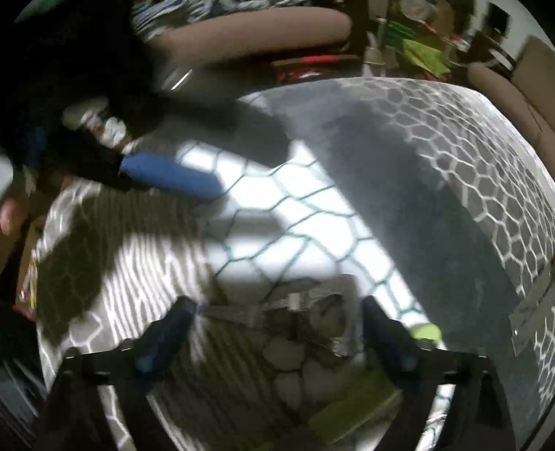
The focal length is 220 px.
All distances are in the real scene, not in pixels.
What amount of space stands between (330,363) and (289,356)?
0.02 meters

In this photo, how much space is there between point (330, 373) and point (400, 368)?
4.3cm

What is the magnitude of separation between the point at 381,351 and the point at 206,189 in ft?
0.39

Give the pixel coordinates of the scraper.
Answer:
(535, 302)

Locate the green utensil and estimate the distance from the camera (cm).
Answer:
(353,412), 7.6 cm

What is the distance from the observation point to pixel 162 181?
0.10 metres

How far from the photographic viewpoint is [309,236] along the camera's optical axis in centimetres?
13.0

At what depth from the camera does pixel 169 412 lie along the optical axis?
8.1cm

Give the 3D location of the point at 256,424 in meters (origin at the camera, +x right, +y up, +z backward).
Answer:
(-0.011, -0.101, -0.081)

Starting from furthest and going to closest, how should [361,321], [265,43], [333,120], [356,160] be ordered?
[265,43]
[333,120]
[356,160]
[361,321]

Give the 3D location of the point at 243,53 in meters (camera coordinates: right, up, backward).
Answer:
(-0.094, 0.486, -0.490)

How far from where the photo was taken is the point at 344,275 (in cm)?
11.8

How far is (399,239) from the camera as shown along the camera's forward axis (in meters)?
0.13

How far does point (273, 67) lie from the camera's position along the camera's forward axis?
47.4cm

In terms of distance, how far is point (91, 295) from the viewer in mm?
114

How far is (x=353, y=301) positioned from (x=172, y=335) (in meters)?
0.09

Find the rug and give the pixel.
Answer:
[419,47]

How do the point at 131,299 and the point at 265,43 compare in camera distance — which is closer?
the point at 131,299

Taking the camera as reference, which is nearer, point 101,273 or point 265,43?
point 101,273

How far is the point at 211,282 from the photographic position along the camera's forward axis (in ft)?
0.39
